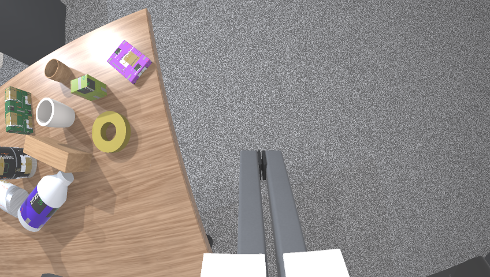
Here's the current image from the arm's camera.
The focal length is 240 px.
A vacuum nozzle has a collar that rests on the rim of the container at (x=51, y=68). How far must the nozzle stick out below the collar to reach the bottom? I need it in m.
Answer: 0.04 m
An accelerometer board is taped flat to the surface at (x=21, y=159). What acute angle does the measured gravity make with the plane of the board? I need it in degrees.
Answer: 0°
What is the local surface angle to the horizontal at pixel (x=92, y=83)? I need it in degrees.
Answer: 90°
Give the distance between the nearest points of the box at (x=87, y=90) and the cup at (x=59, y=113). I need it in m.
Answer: 0.04 m
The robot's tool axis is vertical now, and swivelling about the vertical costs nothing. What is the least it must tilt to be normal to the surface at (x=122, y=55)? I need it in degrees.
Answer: 0°
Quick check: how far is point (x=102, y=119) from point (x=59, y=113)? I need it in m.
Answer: 0.08 m
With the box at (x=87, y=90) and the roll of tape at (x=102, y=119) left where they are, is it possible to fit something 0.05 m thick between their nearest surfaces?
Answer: no
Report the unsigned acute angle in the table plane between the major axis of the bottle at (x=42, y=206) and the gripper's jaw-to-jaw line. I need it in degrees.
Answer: 39°
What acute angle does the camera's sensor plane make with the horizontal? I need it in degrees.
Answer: 4°
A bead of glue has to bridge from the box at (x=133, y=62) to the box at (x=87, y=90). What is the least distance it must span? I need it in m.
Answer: 0.03 m
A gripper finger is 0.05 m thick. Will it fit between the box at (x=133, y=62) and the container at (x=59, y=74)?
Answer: yes
